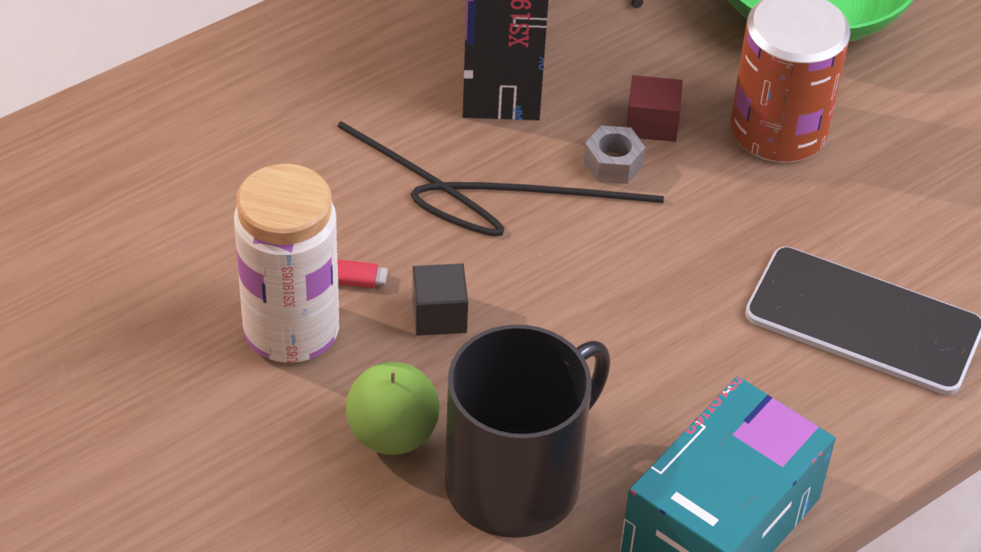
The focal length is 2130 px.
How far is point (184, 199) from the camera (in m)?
1.541
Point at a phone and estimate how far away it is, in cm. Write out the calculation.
Position in the image: (865, 320)
Edges: (759, 280), (971, 358)
Size in the image = sqrt((971 - 759)**2 + (358 - 280)**2) = 226 px
True size ~ 15.5 cm
Depth = focal length * true size / size in the image = 2130 * 15.5 / 226 = 146.1 cm
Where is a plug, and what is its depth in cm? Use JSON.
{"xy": [361, 274], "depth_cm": 148.7}
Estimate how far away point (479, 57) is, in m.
1.556
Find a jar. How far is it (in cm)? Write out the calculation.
Position in the image: (287, 263)
Edges: (237, 264), (337, 261)
Size in the image = sqrt((337 - 237)**2 + (264 - 261)**2) = 100 px
True size ~ 6.4 cm
Depth = focal length * true size / size in the image = 2130 * 6.4 / 100 = 136.3 cm
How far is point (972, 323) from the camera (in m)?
1.479
